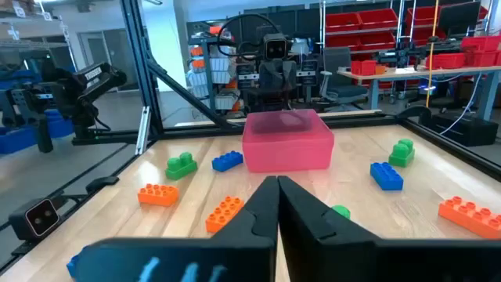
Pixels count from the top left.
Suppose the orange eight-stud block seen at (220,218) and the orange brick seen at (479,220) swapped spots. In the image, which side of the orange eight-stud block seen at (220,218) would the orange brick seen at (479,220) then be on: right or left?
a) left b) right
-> a
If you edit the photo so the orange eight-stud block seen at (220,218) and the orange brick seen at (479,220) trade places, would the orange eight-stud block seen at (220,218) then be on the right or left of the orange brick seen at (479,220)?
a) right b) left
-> a
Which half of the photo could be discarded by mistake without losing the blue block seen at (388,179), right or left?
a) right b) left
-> b
